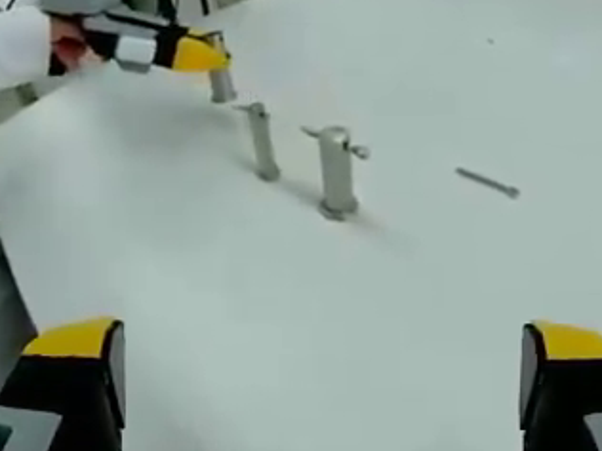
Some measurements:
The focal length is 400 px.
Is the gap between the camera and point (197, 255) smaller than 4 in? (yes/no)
No
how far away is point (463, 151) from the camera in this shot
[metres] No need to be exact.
0.32 m
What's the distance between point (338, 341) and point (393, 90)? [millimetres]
279 mm
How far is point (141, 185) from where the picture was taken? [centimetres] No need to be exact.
33 cm
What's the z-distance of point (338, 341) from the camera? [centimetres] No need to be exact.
22 cm
